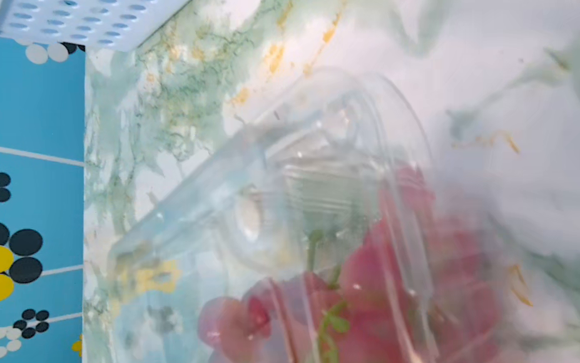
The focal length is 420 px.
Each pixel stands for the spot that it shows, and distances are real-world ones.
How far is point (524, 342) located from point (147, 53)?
0.988 feet

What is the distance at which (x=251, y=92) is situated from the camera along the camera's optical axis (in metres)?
0.22

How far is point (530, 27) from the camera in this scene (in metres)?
0.11

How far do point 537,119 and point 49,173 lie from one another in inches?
20.07

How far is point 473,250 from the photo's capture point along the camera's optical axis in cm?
12.4

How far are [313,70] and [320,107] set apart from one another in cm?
1.6

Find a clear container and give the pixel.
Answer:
[313,155]

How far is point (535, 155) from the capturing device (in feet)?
0.36

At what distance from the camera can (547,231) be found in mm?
107

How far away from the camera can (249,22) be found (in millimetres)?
226

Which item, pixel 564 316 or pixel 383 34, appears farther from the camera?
pixel 383 34

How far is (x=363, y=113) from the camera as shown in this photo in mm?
162

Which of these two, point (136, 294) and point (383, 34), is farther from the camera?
point (136, 294)

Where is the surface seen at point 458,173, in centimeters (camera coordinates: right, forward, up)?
(5.6, 12.9, 0.3)

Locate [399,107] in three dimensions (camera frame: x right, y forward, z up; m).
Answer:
(0.041, 0.149, 0.025)

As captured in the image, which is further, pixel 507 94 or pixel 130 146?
pixel 130 146

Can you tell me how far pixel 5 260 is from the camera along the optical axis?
495 mm

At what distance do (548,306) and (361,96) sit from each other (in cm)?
9.7
